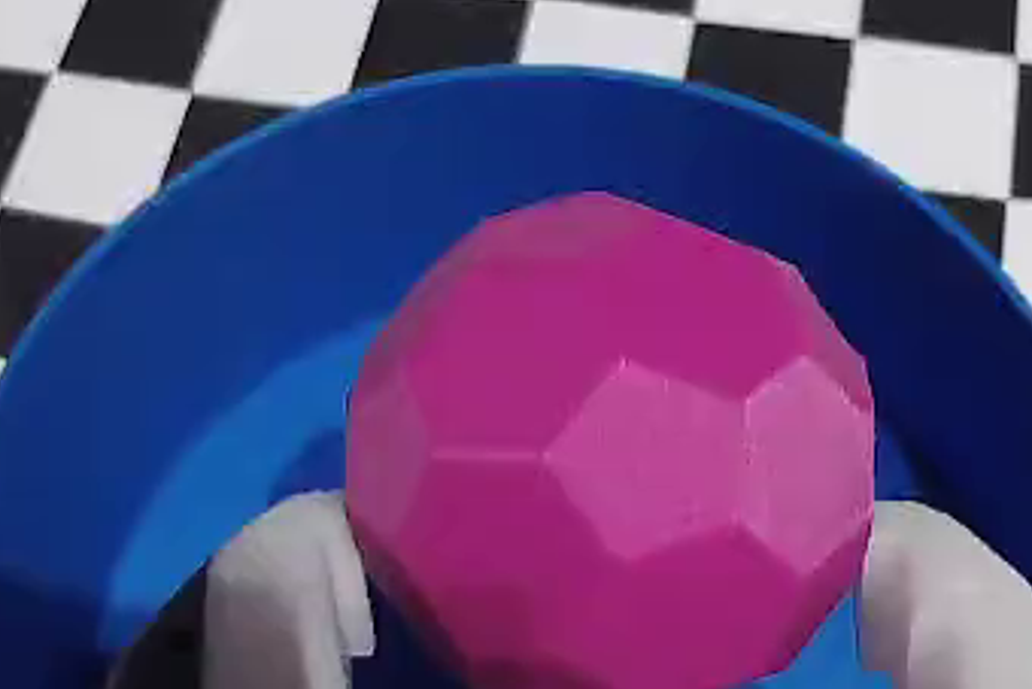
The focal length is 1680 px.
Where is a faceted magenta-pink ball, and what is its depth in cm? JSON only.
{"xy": [614, 405], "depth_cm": 10.7}
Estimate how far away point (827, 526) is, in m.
0.113
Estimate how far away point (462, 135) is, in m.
0.159
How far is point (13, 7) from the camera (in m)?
0.204
